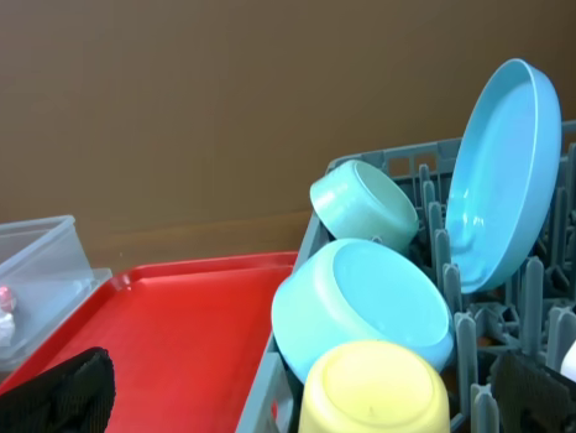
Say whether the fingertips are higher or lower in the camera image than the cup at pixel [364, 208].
Lower.
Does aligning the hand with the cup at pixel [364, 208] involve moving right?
Yes.
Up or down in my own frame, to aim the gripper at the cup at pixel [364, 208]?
Down.
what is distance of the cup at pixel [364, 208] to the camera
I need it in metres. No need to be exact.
0.37 m.
